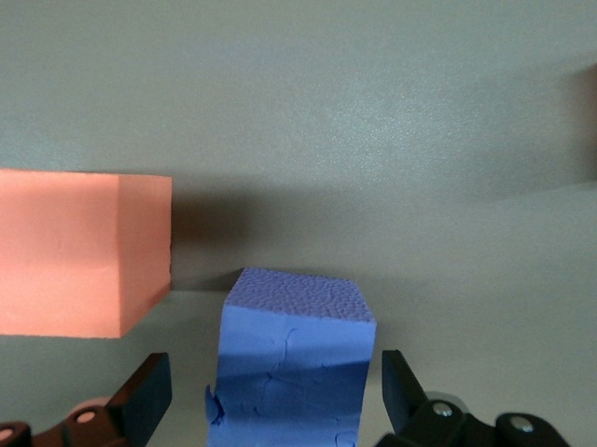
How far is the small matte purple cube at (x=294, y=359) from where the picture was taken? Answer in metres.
0.135

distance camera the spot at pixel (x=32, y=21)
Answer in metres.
0.173

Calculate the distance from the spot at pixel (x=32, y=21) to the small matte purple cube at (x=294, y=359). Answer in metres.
0.200

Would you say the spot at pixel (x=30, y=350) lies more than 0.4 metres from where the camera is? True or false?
false

